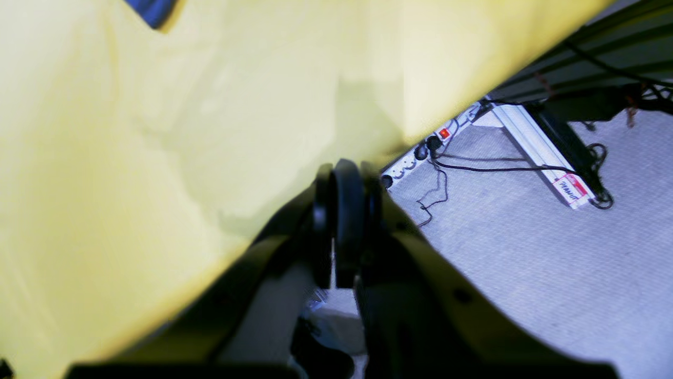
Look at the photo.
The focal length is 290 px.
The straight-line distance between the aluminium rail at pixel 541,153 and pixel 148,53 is 0.912m.
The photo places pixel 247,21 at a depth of 0.162m.
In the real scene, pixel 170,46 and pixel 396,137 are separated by 0.151m, point to point.
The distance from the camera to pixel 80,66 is 0.194m.
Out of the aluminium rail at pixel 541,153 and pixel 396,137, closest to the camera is pixel 396,137.
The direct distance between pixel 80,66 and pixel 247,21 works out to 0.132m.
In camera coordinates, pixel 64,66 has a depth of 0.197m.
